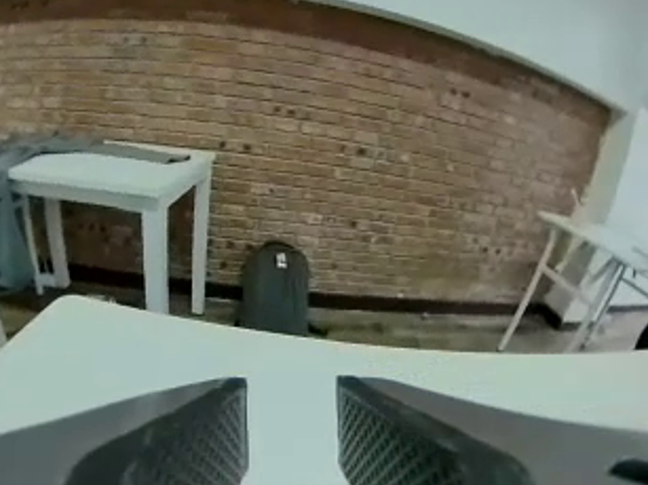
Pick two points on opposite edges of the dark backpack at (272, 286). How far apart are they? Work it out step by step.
Real size ≈ 29.2 cm
Edge pixels: (243, 284), (308, 290)
Size in pixels = √((308 − 243)² + (290 − 284)²) = 65 px
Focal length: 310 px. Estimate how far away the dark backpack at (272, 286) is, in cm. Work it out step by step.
Distance = focal length × real size ÷ size in pixels = 310 × 29.2 ÷ 65 = 139.3 cm
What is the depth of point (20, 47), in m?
1.060
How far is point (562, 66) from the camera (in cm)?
111.8
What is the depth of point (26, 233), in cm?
119.9
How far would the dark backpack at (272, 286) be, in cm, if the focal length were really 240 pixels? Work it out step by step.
Distance = focal length × real size ÷ size in pixels = 240 × 29.2 ÷ 65 = 107.8 cm
